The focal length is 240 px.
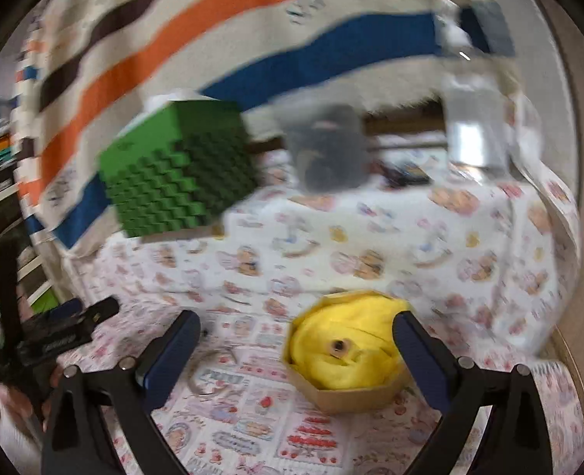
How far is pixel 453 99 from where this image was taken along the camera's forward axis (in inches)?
6.70

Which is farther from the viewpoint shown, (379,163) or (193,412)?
(379,163)

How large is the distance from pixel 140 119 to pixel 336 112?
24.2 centimetres

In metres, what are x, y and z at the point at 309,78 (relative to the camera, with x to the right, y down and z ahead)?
(0.021, -0.200, 0.249)

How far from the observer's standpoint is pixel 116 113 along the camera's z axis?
26.5 cm

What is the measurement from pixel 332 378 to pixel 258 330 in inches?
5.44

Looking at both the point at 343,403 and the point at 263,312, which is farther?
the point at 263,312

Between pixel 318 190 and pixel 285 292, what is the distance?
119mm

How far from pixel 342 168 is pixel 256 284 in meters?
0.160

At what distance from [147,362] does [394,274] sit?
0.218 m

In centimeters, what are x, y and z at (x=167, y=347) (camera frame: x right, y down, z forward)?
(-4.9, 4.2, 7.6)

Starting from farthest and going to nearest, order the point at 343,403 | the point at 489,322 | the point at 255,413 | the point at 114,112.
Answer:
the point at 114,112
the point at 489,322
the point at 255,413
the point at 343,403

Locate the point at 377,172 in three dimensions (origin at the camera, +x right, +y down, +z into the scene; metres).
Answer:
(0.102, -0.079, 0.264)

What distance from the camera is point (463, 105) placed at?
16.7cm

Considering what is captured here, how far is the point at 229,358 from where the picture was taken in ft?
0.770

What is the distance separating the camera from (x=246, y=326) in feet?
0.917

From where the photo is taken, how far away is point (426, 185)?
188 millimetres

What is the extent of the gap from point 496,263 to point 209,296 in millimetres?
359

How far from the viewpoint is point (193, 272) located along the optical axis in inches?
11.59

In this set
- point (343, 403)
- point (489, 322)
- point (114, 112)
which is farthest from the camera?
point (114, 112)

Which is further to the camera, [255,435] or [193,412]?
[193,412]

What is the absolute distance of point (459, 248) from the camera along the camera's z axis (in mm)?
179

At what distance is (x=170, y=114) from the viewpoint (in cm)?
17.9
